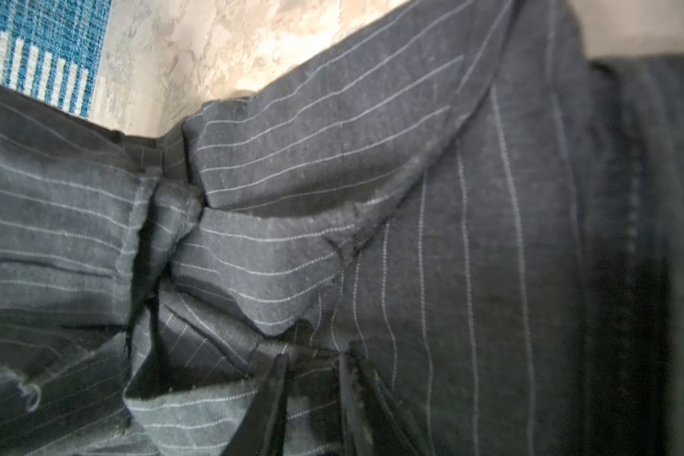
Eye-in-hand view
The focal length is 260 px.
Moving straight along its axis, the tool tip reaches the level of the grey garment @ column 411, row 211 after 15 mm.
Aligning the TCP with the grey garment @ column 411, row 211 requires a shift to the right.
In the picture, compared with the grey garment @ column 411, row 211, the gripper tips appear lower.
